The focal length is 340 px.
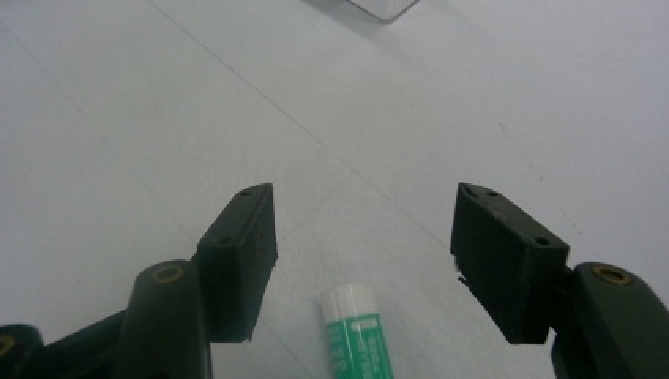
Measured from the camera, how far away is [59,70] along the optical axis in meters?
0.24

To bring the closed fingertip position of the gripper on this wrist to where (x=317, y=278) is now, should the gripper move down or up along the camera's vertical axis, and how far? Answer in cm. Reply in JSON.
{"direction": "down", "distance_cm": 4.0}

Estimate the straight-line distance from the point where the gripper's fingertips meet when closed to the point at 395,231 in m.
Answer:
0.08

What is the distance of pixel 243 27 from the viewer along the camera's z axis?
0.25 metres

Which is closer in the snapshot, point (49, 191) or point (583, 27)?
point (49, 191)

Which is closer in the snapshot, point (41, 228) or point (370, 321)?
point (370, 321)

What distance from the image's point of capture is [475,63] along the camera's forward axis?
0.23m

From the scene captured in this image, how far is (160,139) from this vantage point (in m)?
0.21

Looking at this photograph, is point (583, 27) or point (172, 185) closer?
point (172, 185)

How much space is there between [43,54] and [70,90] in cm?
4.5

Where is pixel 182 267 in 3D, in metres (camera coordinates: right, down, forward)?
(-0.030, 0.016, 0.068)

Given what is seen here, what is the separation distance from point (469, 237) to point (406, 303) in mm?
93

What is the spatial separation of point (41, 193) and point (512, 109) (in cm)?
29.1

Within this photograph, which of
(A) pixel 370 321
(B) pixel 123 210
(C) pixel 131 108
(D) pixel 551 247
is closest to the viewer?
(D) pixel 551 247

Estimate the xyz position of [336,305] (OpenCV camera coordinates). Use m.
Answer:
(0.001, 0.054, 0.158)

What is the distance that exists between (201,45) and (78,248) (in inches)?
6.16

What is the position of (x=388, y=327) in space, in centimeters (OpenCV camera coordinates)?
(2.7, 6.8, 16.7)

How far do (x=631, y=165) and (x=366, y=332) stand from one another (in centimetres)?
18.4

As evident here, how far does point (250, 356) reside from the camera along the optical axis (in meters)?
0.16

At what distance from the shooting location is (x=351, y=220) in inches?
7.46

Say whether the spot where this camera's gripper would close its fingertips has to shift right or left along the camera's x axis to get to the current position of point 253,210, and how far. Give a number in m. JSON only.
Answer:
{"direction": "left", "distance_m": 0.028}

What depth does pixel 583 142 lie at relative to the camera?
206 mm

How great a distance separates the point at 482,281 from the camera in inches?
3.33

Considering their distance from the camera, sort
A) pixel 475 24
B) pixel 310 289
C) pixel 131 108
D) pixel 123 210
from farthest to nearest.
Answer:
1. pixel 475 24
2. pixel 131 108
3. pixel 123 210
4. pixel 310 289

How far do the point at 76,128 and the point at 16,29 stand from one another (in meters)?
0.12

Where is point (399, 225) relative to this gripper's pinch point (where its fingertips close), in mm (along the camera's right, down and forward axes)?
(27, 13, 75)

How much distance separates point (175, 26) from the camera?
0.841 feet
